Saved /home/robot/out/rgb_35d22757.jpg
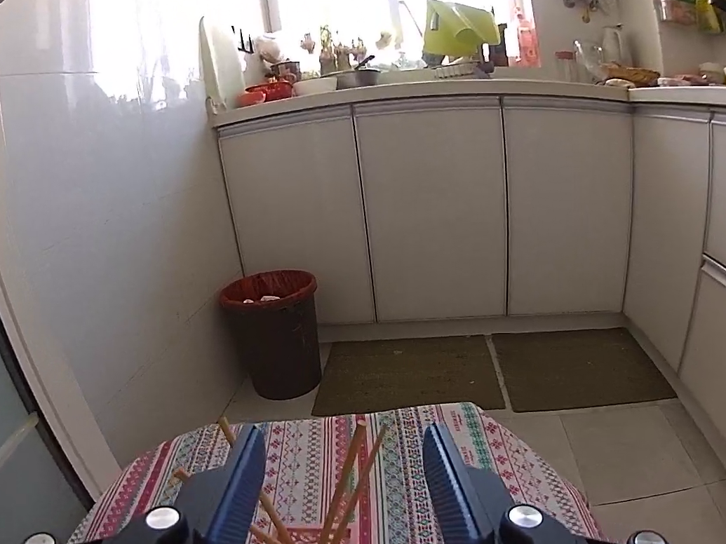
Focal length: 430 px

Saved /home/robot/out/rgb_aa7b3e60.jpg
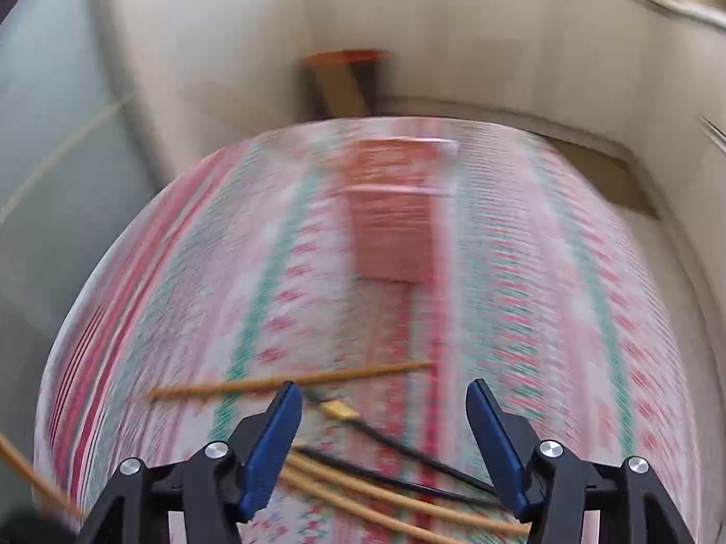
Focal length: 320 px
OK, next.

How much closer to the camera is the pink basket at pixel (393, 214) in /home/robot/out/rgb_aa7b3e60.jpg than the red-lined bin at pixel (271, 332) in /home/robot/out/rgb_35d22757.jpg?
866 mm.

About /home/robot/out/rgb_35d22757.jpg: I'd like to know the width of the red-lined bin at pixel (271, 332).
237 mm.

